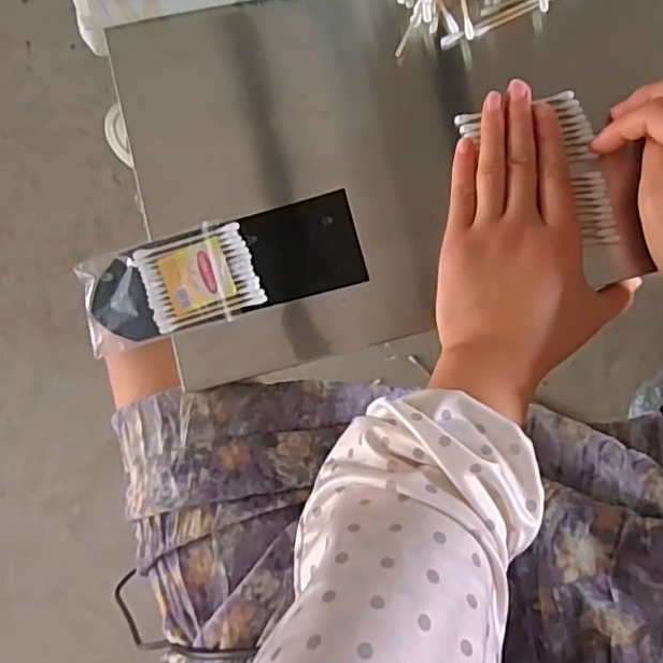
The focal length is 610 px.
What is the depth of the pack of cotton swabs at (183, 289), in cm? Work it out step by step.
Edges: (85, 310), (251, 258)
Actual size ≈ 11.2 cm
Size in the image = √((251 − 85)² + (310 − 258)²) = 174 px
Depth = focal length × actual size ÷ size in the image = 610 × 11.2 ÷ 174 = 39.3 cm
